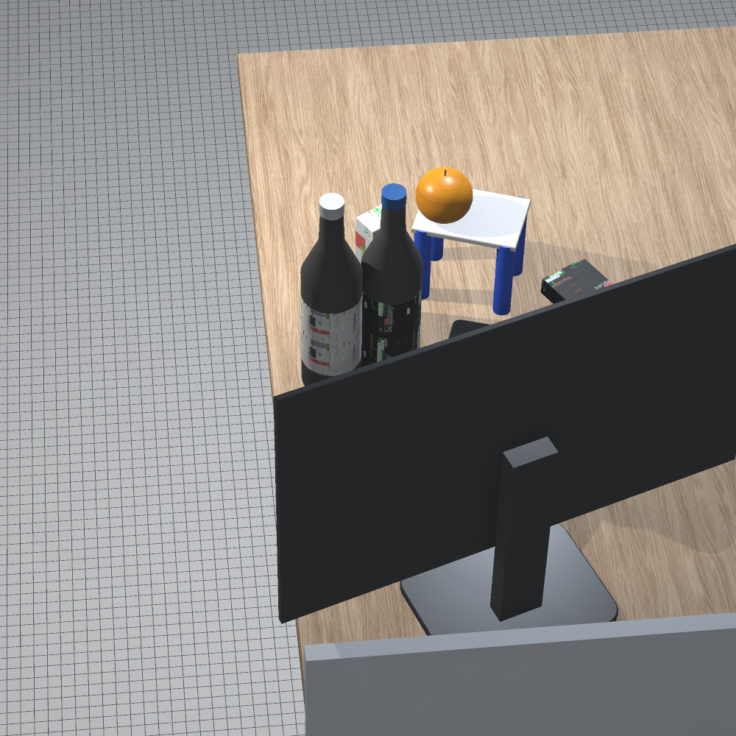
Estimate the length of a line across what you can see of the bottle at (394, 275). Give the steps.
Actual size ≈ 7.2 cm
Edge pixels: (363, 275), (422, 275)
Apparent size = 422 - 363 = 59 px
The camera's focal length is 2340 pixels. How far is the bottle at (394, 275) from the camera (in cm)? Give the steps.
Distance from the camera = focal length × actual size / apparent size = 2340 × 7.2 / 59 = 285.6 cm
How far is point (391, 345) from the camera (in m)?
2.920
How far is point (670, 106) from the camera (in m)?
3.370
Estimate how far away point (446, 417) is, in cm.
244.6
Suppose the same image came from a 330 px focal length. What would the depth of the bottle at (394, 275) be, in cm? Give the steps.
Distance from the camera = focal length × actual size / apparent size = 330 × 7.2 / 59 = 40.3 cm
